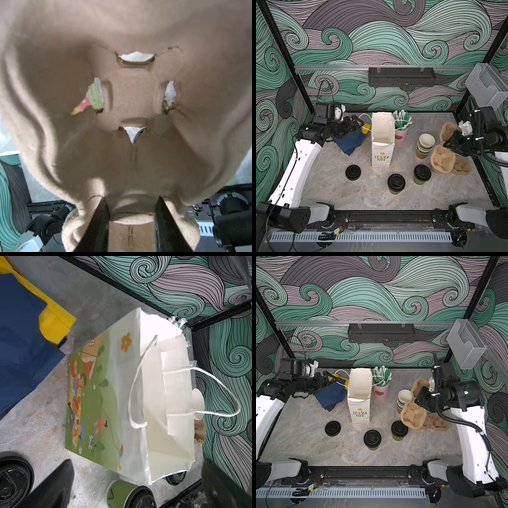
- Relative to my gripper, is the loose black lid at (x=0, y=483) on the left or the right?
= left
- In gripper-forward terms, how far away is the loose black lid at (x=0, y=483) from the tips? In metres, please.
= 0.103
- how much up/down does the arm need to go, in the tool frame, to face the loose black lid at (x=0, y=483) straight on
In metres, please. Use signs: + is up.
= -0.186
